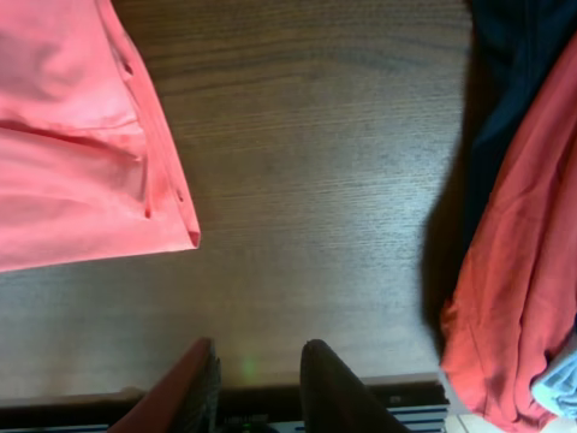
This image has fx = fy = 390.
**Question:** State whether the pink fabric located at (29, 173) appears left or right of the gripper.
**Answer:** left

**Question:** Looking at the image, is the red garment located at (561, 230) situated on the gripper's left or right?
**Answer:** right

**Question:** So how far away from us is the pink fabric located at (29, 173) in this picture, in millimeters? Roughly is fine. Leave out the unit.
**Answer:** 257

**Question:** What's the forward offset of the red garment located at (561, 230) from the fingertips along the tool axis, in millimeters? Roughly is fine. Leave out the unit.
**Answer:** 130

